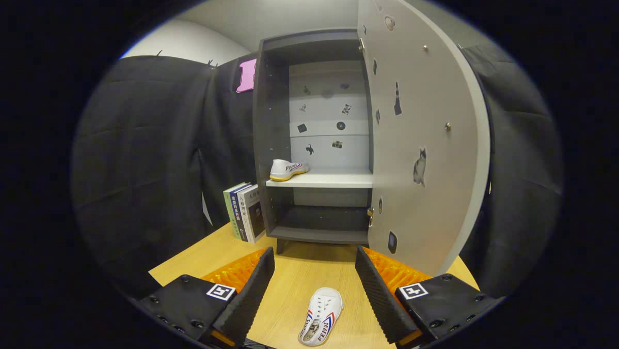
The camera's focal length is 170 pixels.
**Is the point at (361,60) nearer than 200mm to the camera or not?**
No.

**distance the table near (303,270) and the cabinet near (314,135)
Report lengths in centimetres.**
Just about 60.4cm.

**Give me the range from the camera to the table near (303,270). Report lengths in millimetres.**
Depth: 443mm.

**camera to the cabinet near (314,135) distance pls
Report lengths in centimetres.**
The depth is 72.1cm.

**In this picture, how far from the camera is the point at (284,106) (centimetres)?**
About 65.5cm.

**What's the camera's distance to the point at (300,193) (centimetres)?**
Looks like 78.8cm.

